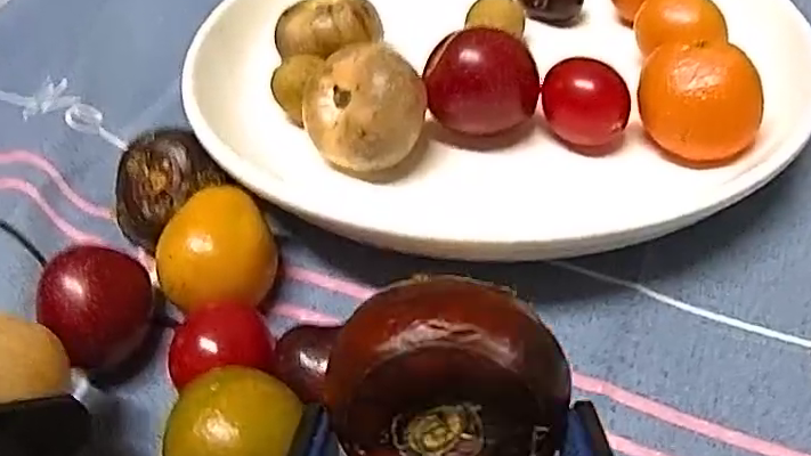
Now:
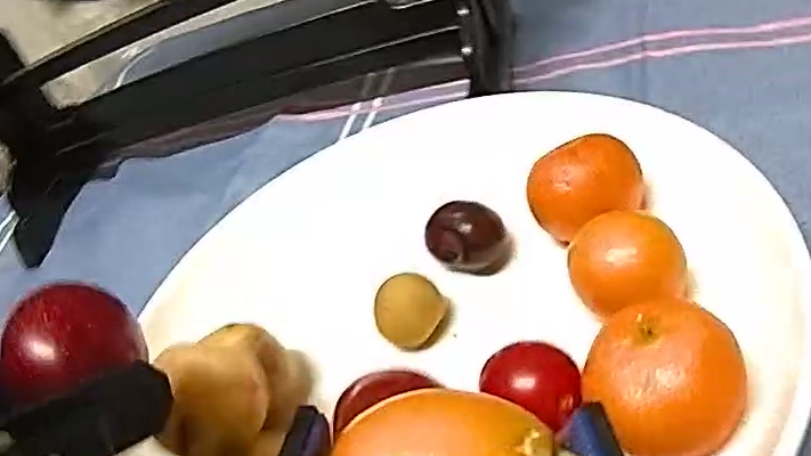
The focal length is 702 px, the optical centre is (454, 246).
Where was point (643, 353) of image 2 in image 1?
[695, 56]
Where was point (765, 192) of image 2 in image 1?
[798, 17]
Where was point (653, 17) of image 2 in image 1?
out of view
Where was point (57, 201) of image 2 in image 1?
out of view
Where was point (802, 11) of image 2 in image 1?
out of view
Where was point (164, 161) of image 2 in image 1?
out of view
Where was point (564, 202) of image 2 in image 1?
out of view
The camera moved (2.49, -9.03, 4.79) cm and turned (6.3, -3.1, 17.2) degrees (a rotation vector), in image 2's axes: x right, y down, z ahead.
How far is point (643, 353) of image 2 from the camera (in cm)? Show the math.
In image 1: (695, 56)
Lens distortion: too large to triangulate
Depth ≈ 17.4 cm
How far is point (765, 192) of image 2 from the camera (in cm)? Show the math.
In image 1: (798, 17)
Lens distortion: too large to triangulate
Depth ≈ 21.2 cm
